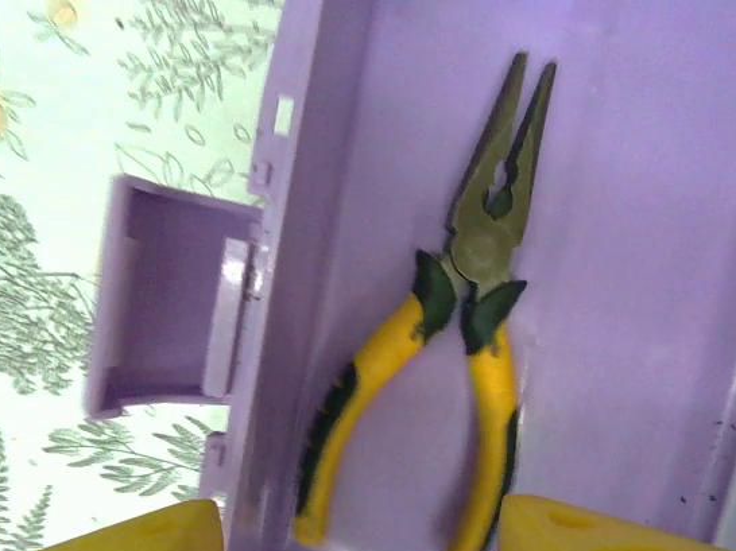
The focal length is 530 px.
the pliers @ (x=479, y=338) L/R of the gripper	right
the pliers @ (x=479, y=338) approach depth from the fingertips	7.2 cm
